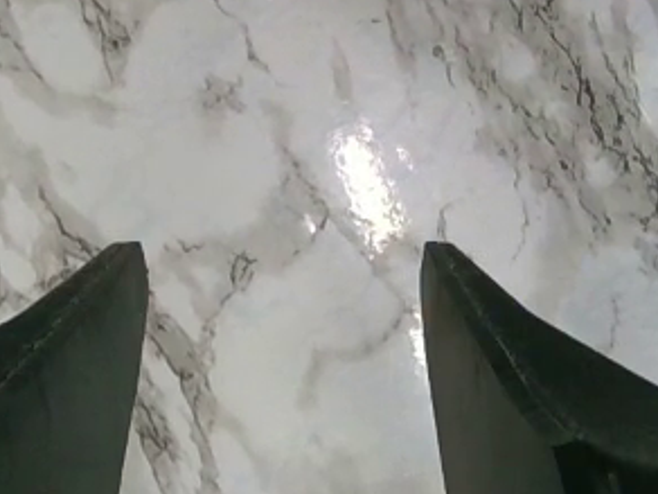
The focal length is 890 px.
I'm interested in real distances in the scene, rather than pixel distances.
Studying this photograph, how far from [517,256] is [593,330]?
0.112 feet

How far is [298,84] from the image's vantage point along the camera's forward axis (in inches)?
11.15

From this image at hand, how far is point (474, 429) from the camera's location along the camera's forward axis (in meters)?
0.107

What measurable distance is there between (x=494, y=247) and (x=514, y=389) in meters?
0.201

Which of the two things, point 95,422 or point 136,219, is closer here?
point 95,422

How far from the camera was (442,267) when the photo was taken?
134 mm

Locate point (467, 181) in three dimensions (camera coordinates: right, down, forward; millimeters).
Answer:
(44, -21, 280)

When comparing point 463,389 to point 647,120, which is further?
point 647,120

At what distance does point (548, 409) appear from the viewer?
0.082 m

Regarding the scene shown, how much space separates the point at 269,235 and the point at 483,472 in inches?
8.18

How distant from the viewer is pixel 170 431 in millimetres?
341

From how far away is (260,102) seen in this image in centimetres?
28.8

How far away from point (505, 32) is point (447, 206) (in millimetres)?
58

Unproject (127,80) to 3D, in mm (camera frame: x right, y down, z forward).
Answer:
(-69, -57, 297)

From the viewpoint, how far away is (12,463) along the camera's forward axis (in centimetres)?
8.9

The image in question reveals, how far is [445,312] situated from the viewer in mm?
127

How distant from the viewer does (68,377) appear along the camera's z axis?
0.107 meters

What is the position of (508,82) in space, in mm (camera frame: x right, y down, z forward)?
(55, -50, 267)

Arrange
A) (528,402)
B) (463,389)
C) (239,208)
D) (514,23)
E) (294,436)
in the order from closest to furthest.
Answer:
(528,402), (463,389), (514,23), (239,208), (294,436)

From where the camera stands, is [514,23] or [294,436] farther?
[294,436]

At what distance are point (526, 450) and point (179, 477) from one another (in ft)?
0.938

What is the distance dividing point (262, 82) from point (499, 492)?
21.2cm

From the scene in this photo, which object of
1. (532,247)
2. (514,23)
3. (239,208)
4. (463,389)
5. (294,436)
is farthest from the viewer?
(294,436)
